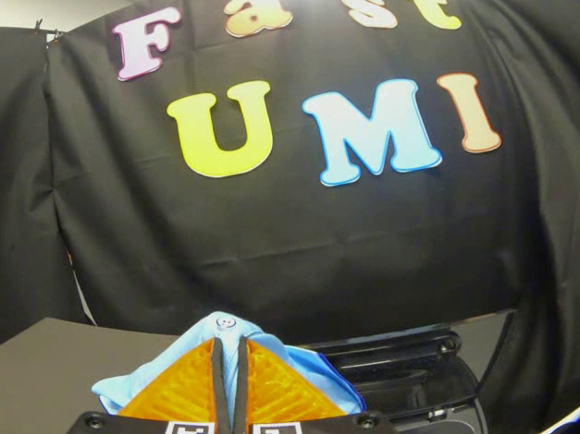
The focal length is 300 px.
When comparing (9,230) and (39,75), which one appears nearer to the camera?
(9,230)

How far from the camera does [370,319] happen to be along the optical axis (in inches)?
34.81

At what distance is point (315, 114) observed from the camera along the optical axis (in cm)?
82.8

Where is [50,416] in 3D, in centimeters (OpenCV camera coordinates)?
(-25.3, 26.6, 18.2)

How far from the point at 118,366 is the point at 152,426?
349 millimetres

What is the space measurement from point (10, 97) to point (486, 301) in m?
1.830

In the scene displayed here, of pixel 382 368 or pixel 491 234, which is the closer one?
pixel 382 368

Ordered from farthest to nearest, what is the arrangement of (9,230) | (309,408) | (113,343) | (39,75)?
(39,75), (9,230), (113,343), (309,408)

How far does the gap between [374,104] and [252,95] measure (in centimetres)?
36.4

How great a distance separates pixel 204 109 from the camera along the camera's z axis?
2.836 ft

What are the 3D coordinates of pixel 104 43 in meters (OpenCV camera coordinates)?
(-0.670, -0.784, 0.815)

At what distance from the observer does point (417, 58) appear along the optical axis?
78.5 centimetres

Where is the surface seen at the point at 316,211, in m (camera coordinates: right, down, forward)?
(0.077, -0.017, 0.858)

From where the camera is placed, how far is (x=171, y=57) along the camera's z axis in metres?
0.845

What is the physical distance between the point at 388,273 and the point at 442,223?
0.234 metres

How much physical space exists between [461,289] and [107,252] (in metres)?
1.178

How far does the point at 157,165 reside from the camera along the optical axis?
2.859ft

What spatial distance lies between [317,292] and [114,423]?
2.835 ft

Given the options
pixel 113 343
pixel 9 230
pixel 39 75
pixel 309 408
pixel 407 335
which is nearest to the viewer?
pixel 309 408

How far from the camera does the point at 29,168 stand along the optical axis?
708 millimetres

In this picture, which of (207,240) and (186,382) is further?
(207,240)

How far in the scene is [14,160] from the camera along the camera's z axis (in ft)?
2.141

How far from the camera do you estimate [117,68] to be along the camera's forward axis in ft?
2.725
